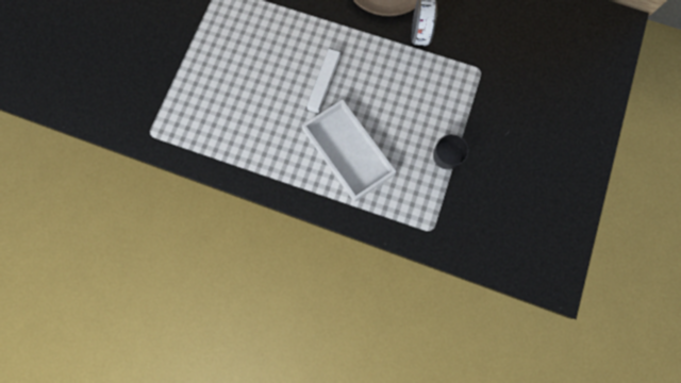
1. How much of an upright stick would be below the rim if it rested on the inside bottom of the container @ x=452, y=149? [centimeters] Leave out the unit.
3
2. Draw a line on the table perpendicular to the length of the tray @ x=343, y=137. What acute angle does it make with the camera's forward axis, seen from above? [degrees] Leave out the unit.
55
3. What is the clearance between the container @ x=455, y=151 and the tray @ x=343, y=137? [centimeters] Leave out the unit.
8
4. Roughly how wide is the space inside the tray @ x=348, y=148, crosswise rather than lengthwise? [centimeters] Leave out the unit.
8
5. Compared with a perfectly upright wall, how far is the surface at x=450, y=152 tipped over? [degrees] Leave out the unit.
90
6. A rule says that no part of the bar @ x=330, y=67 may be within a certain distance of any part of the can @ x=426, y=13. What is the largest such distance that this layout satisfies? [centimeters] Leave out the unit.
14
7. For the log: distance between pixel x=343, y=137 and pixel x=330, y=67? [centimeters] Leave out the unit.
14
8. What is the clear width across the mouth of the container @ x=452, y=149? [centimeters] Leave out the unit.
6
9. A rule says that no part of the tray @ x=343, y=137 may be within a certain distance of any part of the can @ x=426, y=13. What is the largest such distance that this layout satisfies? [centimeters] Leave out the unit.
18
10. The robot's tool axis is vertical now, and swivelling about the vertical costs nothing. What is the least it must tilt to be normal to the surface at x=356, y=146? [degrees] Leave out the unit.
0
